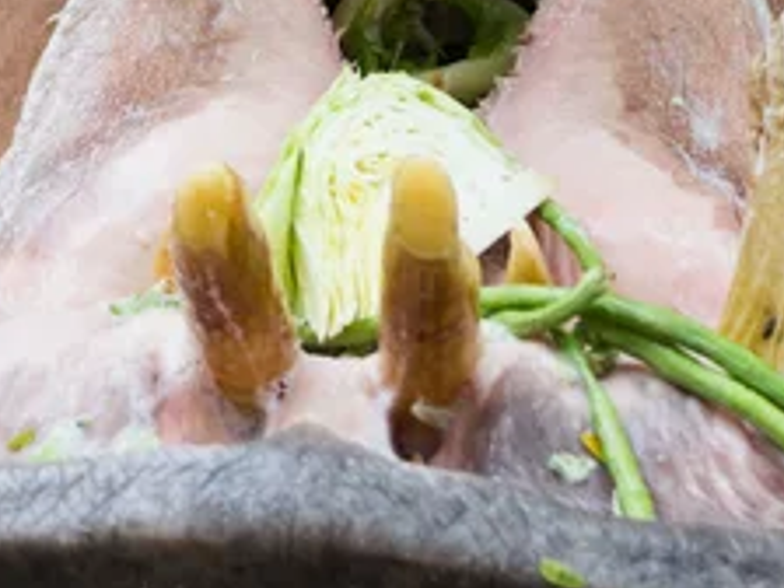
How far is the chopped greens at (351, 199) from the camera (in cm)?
150.3
